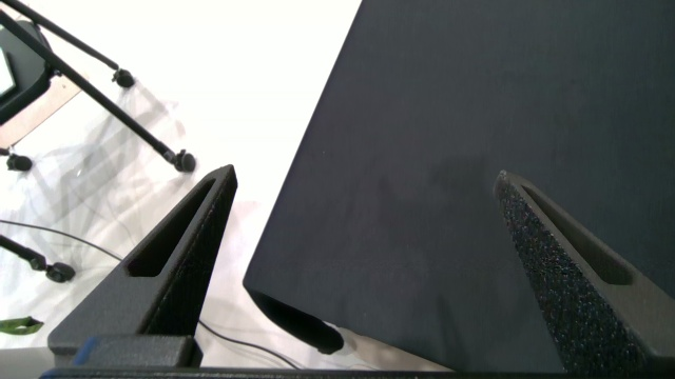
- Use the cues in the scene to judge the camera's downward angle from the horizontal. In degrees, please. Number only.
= 65
